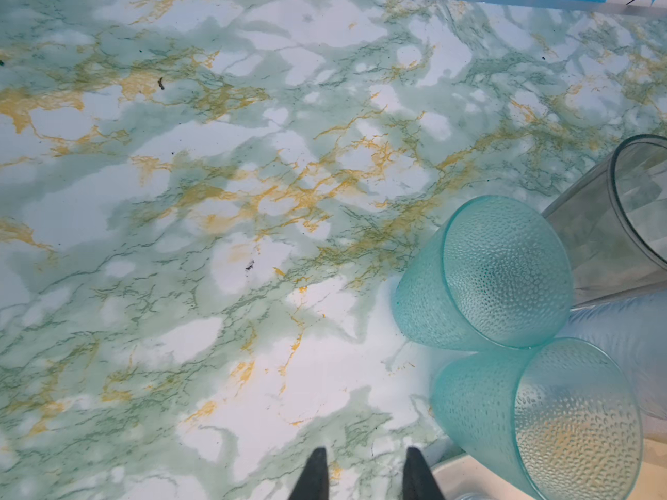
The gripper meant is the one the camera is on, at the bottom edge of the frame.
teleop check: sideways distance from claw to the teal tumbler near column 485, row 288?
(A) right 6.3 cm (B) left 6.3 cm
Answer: (A)
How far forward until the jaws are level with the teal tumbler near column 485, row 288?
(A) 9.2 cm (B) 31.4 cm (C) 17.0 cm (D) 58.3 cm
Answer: (A)
